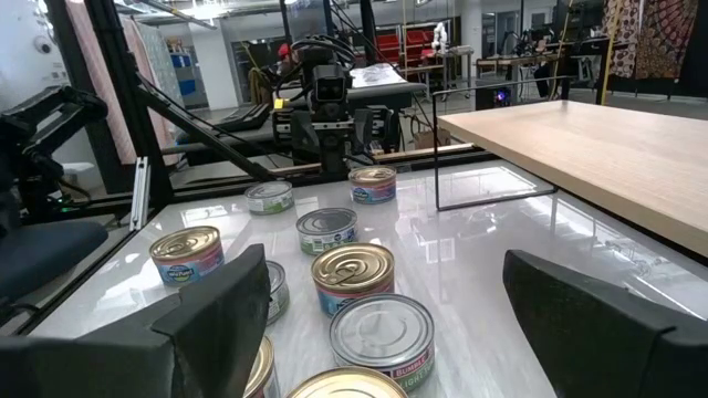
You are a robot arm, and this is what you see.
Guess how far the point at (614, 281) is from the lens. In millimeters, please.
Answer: 363 millimeters or so.
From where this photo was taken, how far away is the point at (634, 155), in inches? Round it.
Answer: 10 inches.
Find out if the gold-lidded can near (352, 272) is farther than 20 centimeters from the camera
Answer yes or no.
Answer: yes
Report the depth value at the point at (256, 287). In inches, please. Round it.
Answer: It's about 4 inches away.
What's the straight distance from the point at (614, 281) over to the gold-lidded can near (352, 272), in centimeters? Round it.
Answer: Approximately 27 centimeters.
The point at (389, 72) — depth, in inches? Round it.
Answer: The depth is 49 inches.
